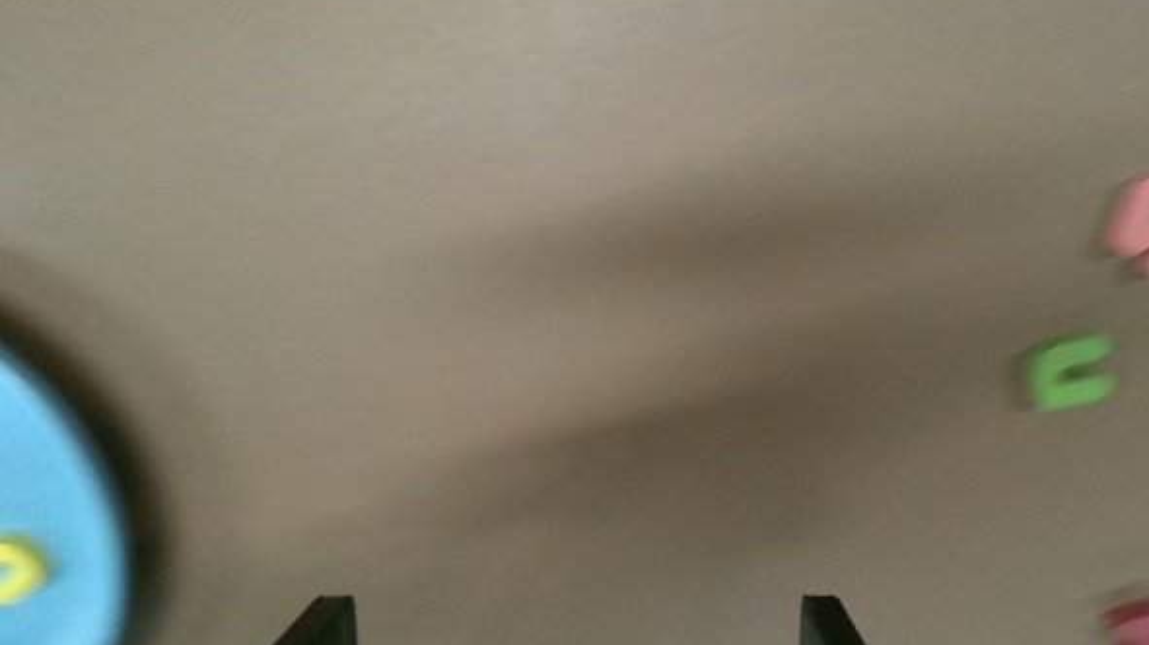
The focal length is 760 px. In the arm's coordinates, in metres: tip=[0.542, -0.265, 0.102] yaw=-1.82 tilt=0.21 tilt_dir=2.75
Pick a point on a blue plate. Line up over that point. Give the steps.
Blue plate: at (59, 498)
Going straight down, the gripper lands at: (607, 411)
Offset right in the picture ≈ -0.201 m
Offset up in the picture ≈ -0.028 m
Picture right, in the arm's axes = (cos(yaw), sin(yaw)) = (cos(-1.82), sin(-1.82)) = (-0.247, -0.969)
Picture up, in the arm's axes = (-sin(yaw), cos(yaw)) = (0.969, -0.247)
Move = offset right × picture right + offset up × picture up = -0.201 × (-0.247, -0.969) + (-0.028) × (0.969, -0.247) = (0.023, 0.202) m
New position = tip + move = (0.542, -0.265) + (0.023, 0.202) = (0.565, -0.063) m
Length of the move = √(0.023² + 0.202²) = 0.203 m
Lined up to begin with (within 0.02 m)? 0.203 ≥ 0.02, so no
